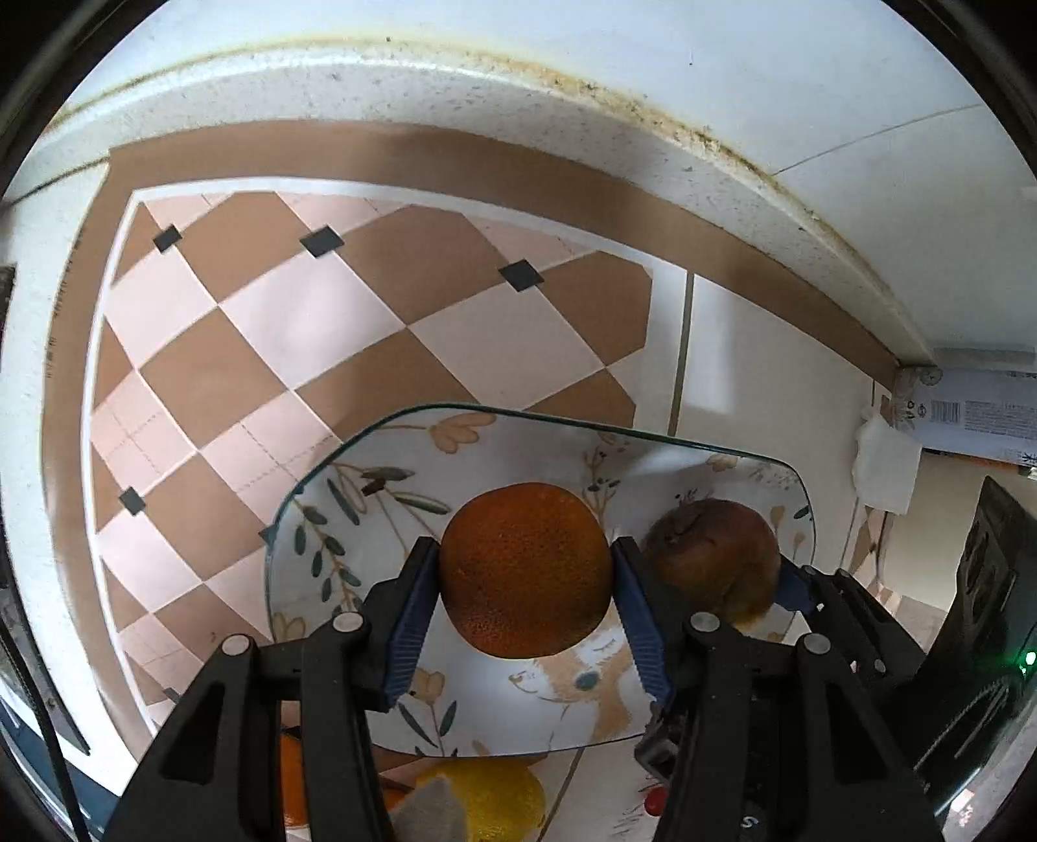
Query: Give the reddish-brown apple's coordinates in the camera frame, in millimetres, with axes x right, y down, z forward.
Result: (66, 41, 122)
